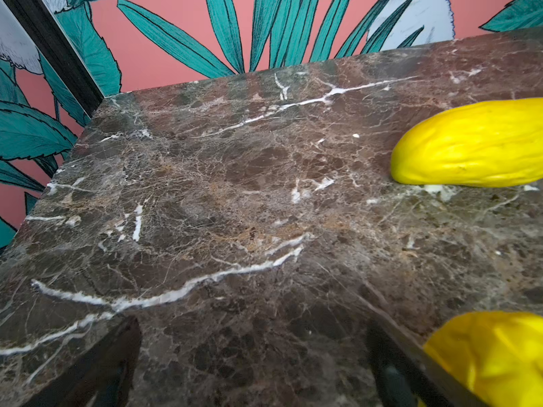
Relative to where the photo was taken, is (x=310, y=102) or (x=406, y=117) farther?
(x=310, y=102)

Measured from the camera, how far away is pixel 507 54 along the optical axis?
12.25 inches

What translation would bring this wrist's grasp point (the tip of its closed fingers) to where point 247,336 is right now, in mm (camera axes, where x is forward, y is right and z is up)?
(53, -8, -32)

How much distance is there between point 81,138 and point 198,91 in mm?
171

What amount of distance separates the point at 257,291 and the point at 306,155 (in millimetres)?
137

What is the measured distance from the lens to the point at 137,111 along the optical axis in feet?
1.03

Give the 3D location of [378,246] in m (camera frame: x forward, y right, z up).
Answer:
(0.178, 0.078, -0.029)

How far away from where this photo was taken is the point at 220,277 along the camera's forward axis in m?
0.17

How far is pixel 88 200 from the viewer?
0.23 m

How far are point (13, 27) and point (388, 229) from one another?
0.49 m

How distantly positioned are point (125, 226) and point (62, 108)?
285 mm

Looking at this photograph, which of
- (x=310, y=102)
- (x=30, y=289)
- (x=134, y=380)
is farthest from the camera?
(x=310, y=102)

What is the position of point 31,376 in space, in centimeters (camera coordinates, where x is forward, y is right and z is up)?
(14.0, -15.8, -10.7)

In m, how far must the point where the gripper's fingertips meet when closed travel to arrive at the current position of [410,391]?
0.06

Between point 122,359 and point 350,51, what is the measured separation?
0.46 meters

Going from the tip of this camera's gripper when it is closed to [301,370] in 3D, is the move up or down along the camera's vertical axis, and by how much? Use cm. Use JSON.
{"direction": "down", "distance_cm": 4.2}

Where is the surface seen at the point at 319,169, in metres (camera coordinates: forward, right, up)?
(0.225, 0.045, 0.031)

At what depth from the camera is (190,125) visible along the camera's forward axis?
28.5cm

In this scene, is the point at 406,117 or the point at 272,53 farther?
the point at 272,53

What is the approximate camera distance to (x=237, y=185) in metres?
0.22

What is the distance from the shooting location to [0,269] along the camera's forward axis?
185mm

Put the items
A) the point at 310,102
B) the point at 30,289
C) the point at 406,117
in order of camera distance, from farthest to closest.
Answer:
the point at 310,102, the point at 406,117, the point at 30,289

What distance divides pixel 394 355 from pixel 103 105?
17.27 inches

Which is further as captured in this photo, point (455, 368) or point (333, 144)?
point (333, 144)

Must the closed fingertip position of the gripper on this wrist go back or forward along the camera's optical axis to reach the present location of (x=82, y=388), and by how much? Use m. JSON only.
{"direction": "back", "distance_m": 0.037}

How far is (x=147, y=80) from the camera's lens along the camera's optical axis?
375mm

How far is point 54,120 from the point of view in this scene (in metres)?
0.32
